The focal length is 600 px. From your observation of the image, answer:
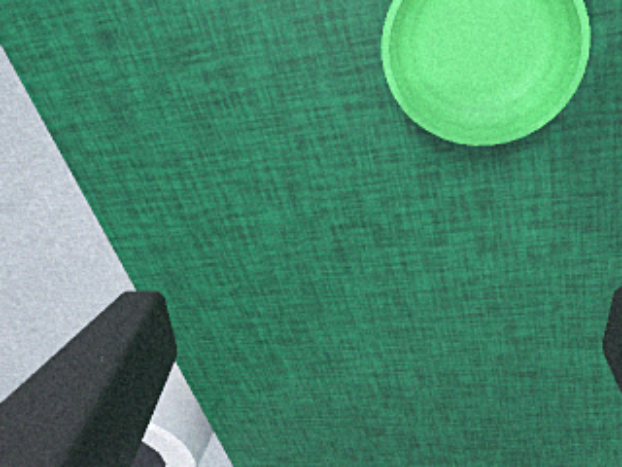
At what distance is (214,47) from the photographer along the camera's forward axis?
273 millimetres

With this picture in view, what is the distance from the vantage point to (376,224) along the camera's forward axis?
307mm

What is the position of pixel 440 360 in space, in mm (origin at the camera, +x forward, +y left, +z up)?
(352, -78, -76)

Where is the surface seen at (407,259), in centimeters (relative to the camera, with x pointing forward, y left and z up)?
(31.6, -5.2, -1.4)

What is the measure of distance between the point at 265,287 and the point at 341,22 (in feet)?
0.52

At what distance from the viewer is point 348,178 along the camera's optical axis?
0.969 feet

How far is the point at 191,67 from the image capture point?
0.28 metres

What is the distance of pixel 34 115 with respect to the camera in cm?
126.8

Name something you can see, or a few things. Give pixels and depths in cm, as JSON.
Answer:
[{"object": "bowl", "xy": [484, 43], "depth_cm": 23.9}]

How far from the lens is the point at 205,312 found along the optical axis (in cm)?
37.2

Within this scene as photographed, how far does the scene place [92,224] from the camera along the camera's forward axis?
4.601ft

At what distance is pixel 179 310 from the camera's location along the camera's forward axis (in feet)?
1.23
